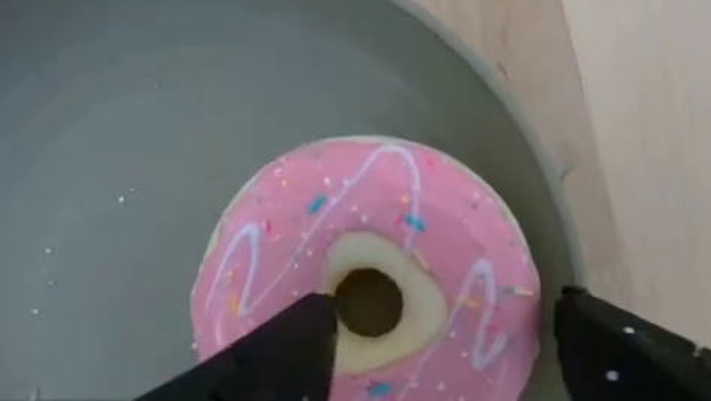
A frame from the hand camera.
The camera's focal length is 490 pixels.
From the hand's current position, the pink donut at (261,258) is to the left.
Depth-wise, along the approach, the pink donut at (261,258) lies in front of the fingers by 24 millimeters.
